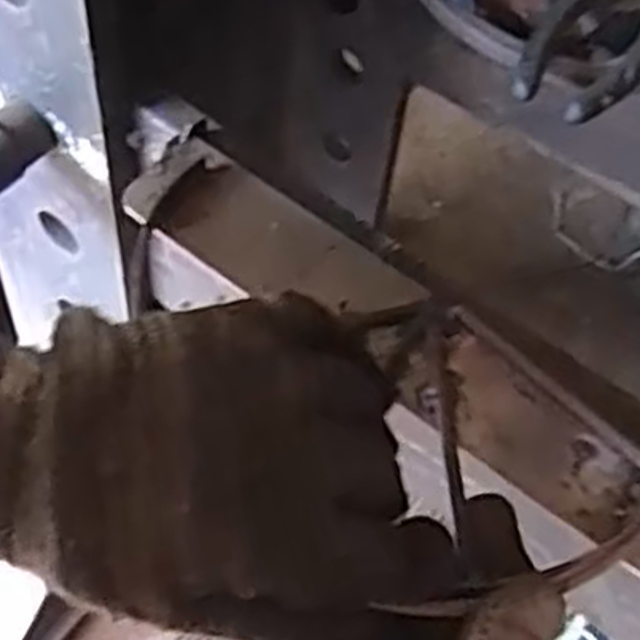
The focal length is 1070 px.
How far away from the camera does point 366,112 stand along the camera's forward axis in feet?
2.813

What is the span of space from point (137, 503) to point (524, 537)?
0.146m

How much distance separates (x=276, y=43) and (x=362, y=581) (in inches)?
20.63

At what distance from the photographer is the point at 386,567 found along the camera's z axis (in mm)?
324

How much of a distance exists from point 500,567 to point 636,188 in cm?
37.6

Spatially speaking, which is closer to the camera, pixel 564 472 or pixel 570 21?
pixel 564 472

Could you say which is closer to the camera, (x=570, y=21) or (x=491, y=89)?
(x=570, y=21)

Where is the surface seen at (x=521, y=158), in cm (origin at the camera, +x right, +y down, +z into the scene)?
(31.8, -25.6, 169.2)

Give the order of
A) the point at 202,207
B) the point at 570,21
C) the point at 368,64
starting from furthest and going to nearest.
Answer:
1. the point at 368,64
2. the point at 570,21
3. the point at 202,207

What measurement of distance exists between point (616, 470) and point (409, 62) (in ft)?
1.613

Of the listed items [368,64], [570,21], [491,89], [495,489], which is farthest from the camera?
[368,64]

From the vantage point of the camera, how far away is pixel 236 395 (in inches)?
12.83

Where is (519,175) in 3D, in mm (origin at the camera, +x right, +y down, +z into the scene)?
(318, -231, 1706)

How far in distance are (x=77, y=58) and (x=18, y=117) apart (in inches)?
2.69

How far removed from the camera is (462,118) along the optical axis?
1.688 m

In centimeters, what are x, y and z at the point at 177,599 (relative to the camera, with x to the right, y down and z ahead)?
(-4.3, 8.4, 32.7)

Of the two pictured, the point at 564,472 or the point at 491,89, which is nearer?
the point at 564,472

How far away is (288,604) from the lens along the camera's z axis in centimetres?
32.6

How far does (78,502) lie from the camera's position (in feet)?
1.034

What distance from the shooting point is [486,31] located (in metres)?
0.521

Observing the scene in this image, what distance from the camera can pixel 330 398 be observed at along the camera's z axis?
0.336 m

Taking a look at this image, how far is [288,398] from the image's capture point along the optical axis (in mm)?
326

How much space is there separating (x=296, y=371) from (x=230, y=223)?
13.3cm
